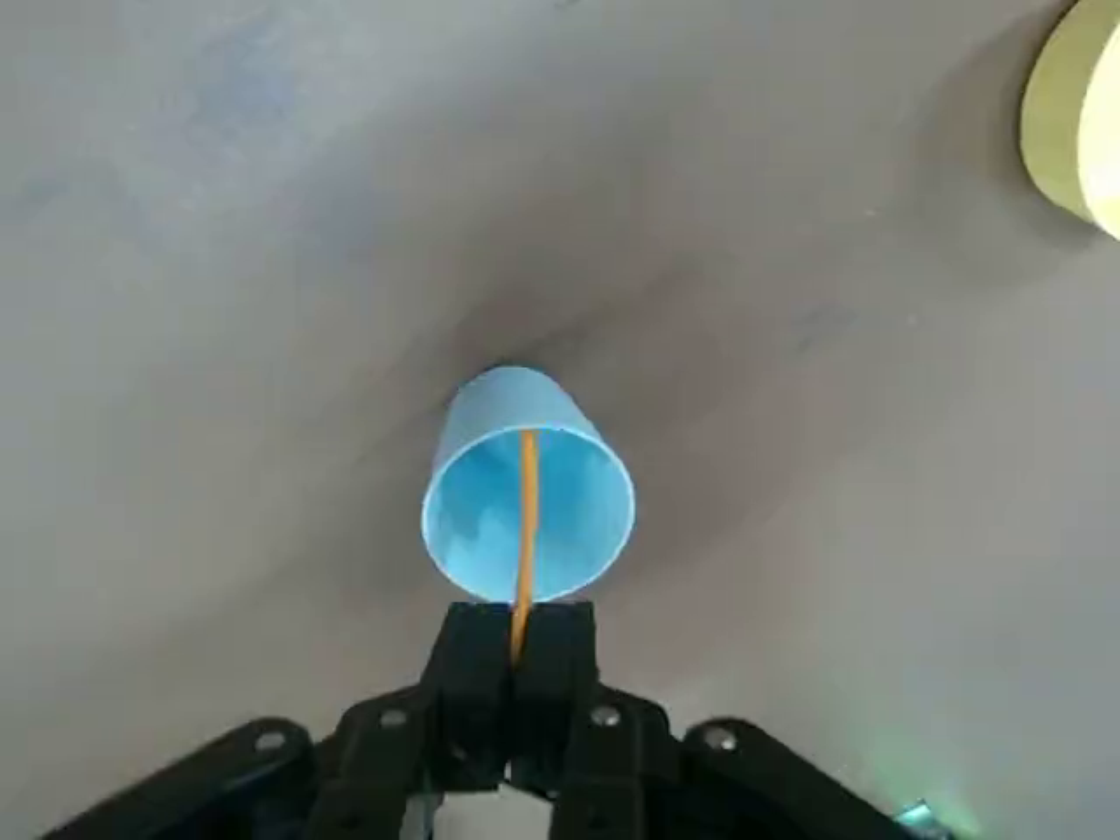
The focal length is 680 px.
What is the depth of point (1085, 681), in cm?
48.1
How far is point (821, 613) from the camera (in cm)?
40.3
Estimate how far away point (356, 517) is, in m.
0.321
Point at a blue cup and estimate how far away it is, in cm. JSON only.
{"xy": [473, 499], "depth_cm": 29.4}
